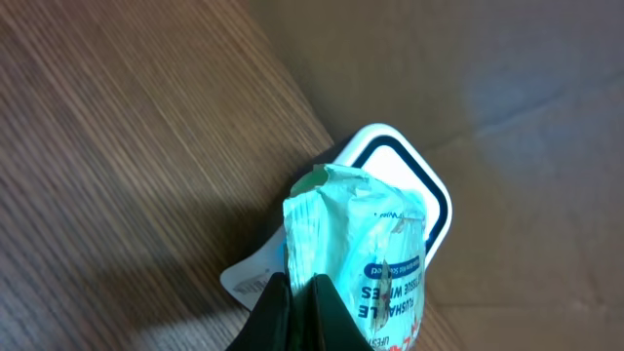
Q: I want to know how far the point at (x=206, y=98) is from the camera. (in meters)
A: approximately 0.225 metres
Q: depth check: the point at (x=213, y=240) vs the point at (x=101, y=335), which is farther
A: the point at (x=213, y=240)
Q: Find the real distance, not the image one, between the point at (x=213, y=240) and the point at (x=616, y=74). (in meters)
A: approximately 0.233 metres
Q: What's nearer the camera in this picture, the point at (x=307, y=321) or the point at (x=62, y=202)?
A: the point at (x=307, y=321)
